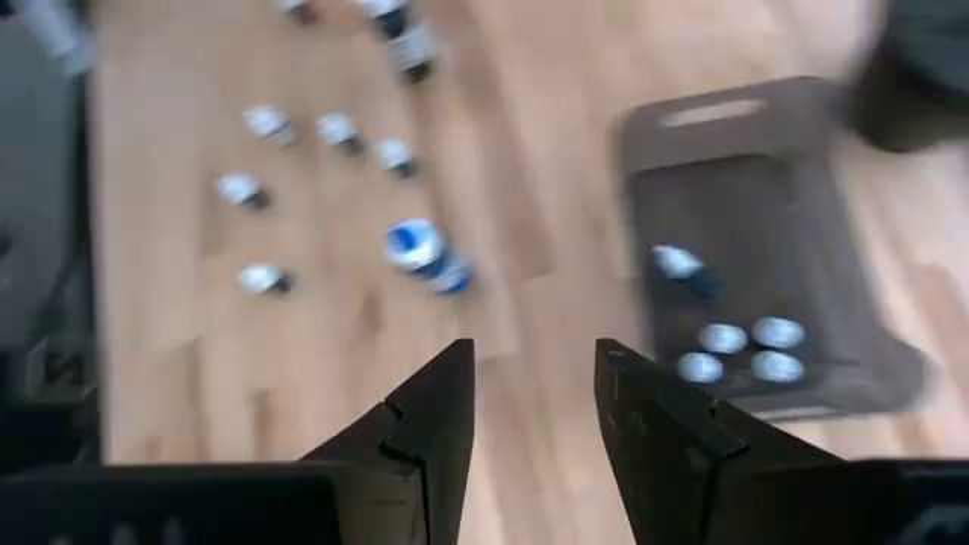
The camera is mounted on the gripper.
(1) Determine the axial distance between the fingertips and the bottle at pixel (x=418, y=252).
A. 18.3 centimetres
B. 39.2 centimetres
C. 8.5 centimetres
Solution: A.
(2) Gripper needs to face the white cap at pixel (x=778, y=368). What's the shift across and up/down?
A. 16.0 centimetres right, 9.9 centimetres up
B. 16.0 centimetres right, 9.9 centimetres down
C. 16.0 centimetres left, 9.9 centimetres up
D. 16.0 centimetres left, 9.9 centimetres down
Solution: B.
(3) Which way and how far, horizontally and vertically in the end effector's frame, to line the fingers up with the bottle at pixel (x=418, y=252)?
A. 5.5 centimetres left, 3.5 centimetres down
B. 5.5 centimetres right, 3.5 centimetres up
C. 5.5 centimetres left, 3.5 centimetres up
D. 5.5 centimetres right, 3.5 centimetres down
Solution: A.
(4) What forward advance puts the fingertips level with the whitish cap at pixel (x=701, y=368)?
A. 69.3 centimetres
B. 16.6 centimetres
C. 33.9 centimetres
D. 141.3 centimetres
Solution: B.
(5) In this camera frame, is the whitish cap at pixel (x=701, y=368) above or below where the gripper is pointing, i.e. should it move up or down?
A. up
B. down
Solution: B.
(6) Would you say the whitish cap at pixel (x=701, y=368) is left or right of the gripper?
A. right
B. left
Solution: A.
